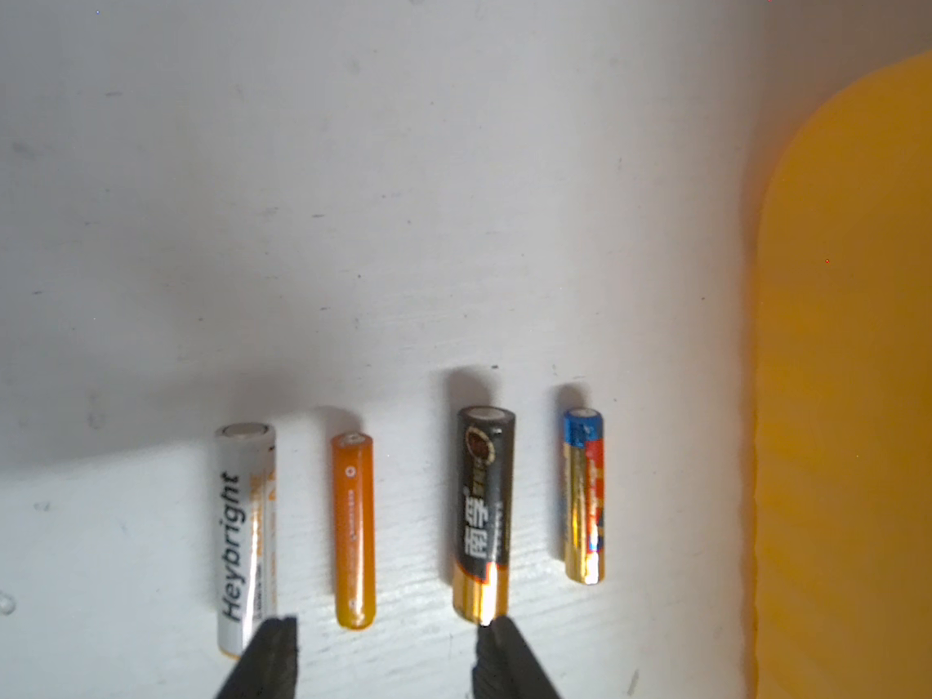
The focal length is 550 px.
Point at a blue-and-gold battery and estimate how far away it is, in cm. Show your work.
Location: (580, 421)
Endpoints: (584, 407), (584, 584)
Span in pixels = 584 - 407 = 177 px
Physical span ≈ 4.4 cm
Distance = focal length * physical span / span in pixels = 550 * 4.4 / 177 = 13.7 cm
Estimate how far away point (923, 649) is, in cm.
11.2
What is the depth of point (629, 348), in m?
0.147
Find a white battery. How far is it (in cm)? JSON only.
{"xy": [243, 445], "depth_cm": 11.9}
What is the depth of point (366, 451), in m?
0.129
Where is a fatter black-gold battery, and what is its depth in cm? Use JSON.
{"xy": [488, 425], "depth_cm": 12.9}
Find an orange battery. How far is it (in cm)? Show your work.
Location: (351, 448)
Endpoints: (351, 433), (355, 629)
Span in pixels = sqrt((355 - 351)^2 + (629 - 433)^2) = 196 px
Physical span ≈ 4.5 cm
Distance = focal length * physical span / span in pixels = 550 * 4.5 / 196 = 12.6 cm
